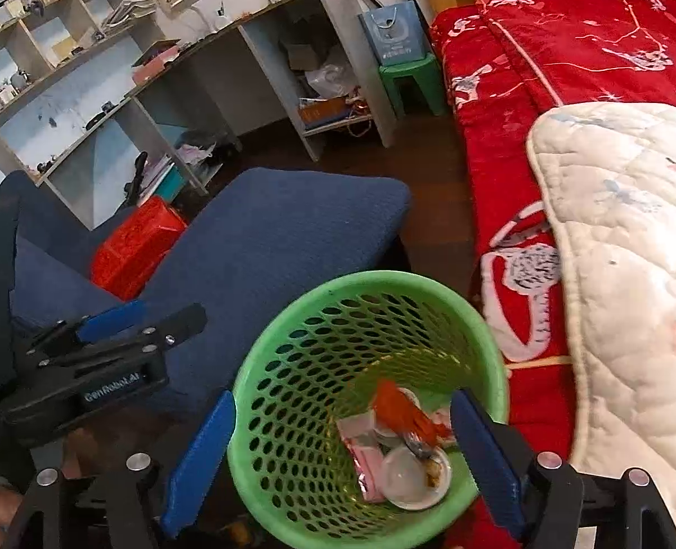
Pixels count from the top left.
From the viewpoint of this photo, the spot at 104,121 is 134 centimeters away.
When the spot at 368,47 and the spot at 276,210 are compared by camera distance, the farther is the spot at 368,47.
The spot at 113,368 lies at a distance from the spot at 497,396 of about 24 centimeters.
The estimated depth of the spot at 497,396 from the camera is 22 centimeters.
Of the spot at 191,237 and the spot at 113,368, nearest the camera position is the spot at 113,368.
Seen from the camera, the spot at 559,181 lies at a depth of 28 centimeters.
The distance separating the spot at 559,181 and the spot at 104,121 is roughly 188 centimeters.
